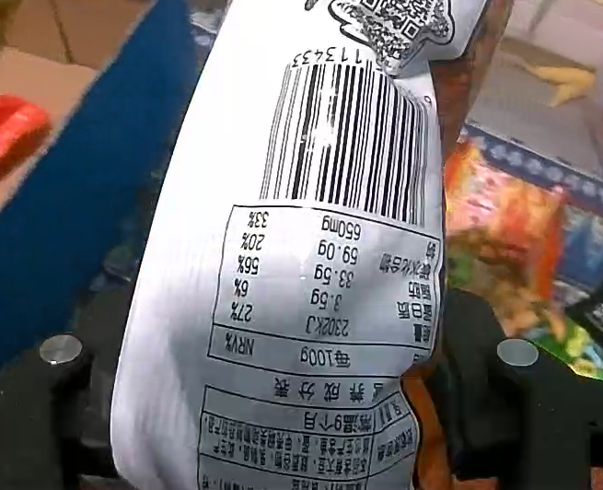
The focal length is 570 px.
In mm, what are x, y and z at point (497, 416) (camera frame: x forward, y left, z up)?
(78, -28, -26)

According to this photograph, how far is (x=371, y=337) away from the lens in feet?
0.25

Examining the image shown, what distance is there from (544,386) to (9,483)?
7.1 centimetres

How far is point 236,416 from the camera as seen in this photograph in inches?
2.84

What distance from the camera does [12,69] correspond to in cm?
43.1

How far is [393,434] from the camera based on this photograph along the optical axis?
0.245 feet

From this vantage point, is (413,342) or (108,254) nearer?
(413,342)

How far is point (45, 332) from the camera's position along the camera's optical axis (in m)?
0.30

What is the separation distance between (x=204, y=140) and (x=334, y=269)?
28 mm

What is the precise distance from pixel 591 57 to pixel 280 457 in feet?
3.26

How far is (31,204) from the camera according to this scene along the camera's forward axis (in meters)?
0.24

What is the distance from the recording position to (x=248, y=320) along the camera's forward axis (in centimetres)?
7.4

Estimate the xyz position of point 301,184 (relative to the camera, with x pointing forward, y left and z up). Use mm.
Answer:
(77, 0, 8)

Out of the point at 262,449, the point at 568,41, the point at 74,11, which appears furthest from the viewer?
the point at 568,41

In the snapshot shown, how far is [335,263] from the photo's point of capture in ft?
0.25

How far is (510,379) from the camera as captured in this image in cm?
8.0

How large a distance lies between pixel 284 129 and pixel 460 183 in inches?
10.50

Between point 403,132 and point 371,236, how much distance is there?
0.054ft

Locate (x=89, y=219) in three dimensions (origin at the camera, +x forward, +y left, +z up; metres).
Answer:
(0.308, 0.119, 0.011)

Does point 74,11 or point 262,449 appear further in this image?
point 74,11

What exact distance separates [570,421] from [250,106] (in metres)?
0.07

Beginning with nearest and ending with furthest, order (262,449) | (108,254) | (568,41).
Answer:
(262,449) → (108,254) → (568,41)
